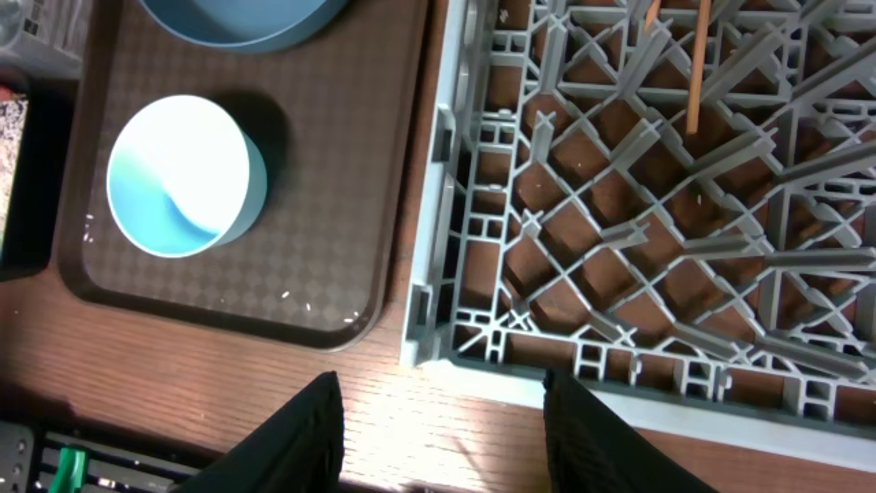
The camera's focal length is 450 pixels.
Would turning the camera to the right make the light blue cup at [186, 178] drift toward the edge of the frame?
yes

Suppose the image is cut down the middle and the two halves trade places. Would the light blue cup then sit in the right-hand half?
yes

